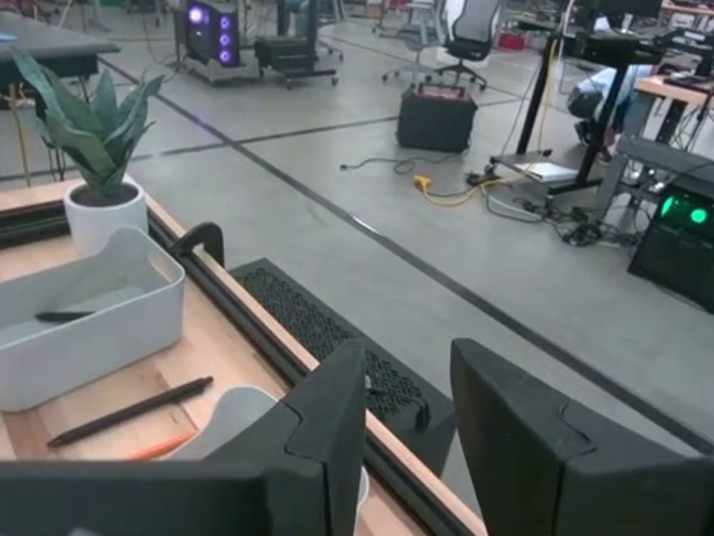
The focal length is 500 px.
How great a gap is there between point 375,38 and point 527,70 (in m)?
1.987

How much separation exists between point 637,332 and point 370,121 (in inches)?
110.28

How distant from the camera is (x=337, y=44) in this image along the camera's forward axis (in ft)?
20.216

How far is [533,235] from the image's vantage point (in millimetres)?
2743

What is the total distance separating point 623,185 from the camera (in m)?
2.816

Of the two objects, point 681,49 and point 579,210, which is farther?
point 579,210

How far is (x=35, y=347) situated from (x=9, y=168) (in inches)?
118.97

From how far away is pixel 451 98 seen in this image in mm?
3527

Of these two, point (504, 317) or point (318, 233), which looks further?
point (318, 233)

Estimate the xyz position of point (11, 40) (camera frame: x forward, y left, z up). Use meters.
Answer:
(0.999, 0.699, 0.461)

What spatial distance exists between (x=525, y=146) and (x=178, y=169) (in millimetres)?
2345

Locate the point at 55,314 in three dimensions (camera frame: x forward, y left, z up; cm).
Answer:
(53.9, 32.9, -5.1)

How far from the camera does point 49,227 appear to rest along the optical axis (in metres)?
0.675

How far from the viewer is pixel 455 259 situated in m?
2.431

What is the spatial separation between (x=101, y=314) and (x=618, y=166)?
2.927 m

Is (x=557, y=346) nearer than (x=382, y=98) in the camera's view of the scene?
Yes

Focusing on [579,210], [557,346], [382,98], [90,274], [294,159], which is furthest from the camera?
[382,98]

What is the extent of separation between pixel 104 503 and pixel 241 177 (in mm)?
3075

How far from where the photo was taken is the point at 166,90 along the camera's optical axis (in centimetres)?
435.3

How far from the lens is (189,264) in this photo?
640 mm

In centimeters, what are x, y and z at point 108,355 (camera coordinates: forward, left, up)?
(47.1, 23.6, -8.3)

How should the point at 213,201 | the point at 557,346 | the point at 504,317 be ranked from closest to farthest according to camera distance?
the point at 557,346 → the point at 504,317 → the point at 213,201

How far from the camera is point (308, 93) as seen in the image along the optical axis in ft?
15.404
